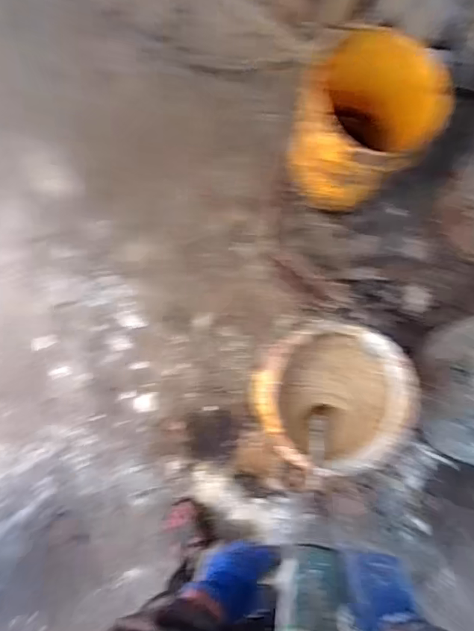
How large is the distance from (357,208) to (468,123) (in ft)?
1.493

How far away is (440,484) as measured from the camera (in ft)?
3.842

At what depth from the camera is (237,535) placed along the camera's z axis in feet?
3.675

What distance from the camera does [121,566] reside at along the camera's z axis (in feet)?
3.592

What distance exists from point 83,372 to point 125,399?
0.128m

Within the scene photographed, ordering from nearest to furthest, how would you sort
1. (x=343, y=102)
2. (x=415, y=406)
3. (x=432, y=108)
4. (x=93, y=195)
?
(x=415, y=406), (x=432, y=108), (x=343, y=102), (x=93, y=195)

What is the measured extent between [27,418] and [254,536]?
673 millimetres

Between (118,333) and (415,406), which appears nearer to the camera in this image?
(415,406)

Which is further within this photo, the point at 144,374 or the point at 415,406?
the point at 144,374

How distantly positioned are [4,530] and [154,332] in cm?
62.7

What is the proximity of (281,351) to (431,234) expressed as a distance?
0.708m

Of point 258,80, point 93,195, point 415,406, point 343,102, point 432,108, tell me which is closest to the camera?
point 415,406

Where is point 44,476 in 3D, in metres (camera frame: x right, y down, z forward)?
(-0.500, 0.423, 1.121)

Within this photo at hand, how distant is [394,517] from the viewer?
115.6 cm

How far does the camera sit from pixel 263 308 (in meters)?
1.279

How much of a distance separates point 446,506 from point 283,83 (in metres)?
1.281

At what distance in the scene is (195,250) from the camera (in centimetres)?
131.7

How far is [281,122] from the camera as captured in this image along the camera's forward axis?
1318 mm

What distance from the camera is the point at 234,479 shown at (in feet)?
3.804

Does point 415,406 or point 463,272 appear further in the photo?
point 463,272

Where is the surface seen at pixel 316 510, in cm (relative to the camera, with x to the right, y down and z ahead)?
(21.6, 53.0, 112.8)

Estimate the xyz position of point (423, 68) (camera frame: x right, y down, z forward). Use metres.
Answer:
(0.423, -0.553, 1.032)

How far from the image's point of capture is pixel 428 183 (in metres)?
1.504
